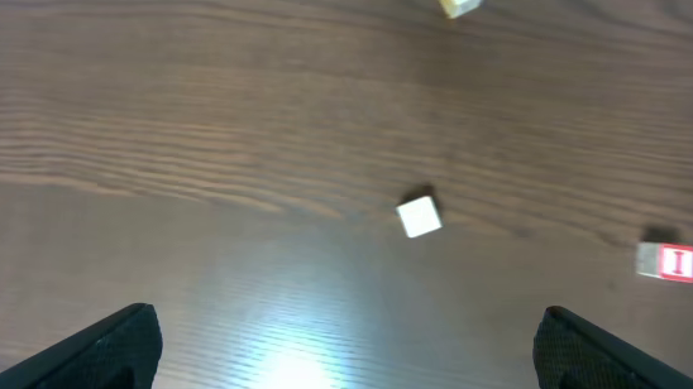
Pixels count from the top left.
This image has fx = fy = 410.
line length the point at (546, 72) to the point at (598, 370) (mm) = 395
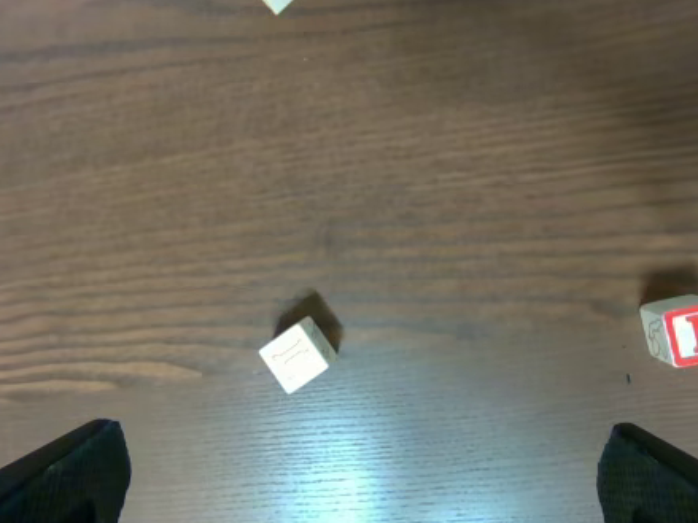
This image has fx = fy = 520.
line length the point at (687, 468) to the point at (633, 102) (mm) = 271
